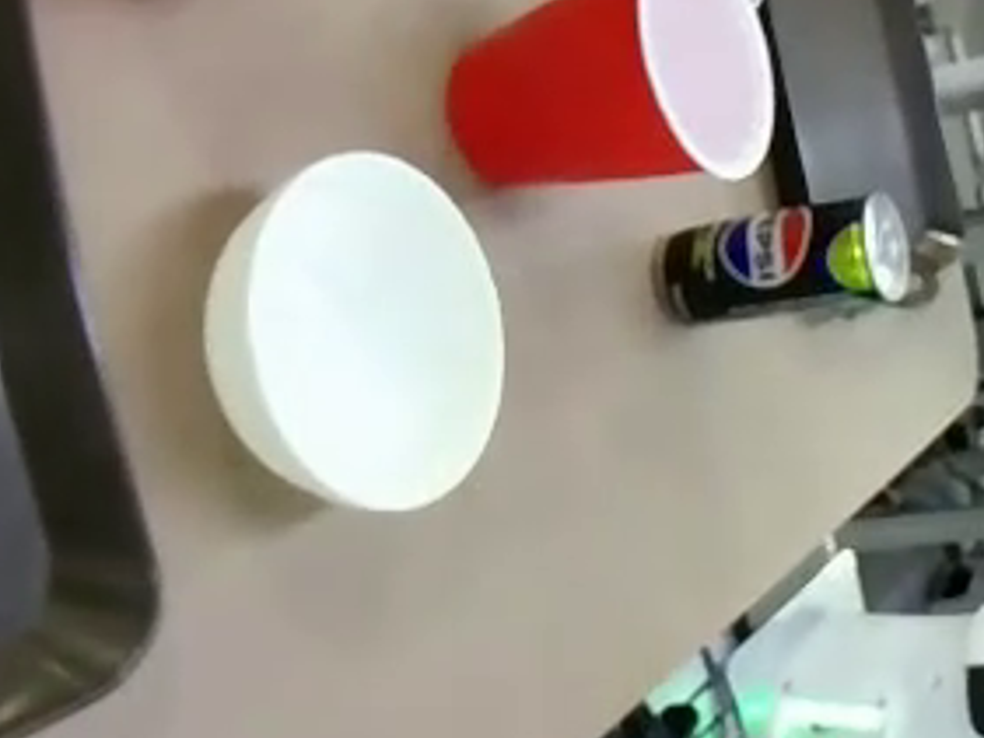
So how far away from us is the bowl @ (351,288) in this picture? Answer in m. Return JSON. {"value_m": 0.38}
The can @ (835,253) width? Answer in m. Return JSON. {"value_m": 0.05}
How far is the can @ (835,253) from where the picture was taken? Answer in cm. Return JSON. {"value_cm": 58}
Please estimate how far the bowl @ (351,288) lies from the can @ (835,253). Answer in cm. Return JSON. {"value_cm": 26}
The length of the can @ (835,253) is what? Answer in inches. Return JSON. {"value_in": 5}
